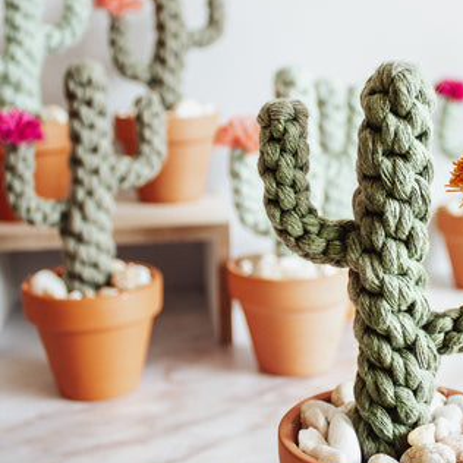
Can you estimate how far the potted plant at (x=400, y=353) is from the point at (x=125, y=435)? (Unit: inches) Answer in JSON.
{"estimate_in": 7.2}
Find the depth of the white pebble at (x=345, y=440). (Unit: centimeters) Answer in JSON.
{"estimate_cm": 45.9}
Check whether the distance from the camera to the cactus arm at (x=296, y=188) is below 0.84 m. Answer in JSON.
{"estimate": true}
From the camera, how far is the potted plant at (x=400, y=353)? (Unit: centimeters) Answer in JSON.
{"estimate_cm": 46.0}
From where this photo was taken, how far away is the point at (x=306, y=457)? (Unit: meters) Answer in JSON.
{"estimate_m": 0.443}
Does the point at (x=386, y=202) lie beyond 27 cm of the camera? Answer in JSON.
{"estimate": true}
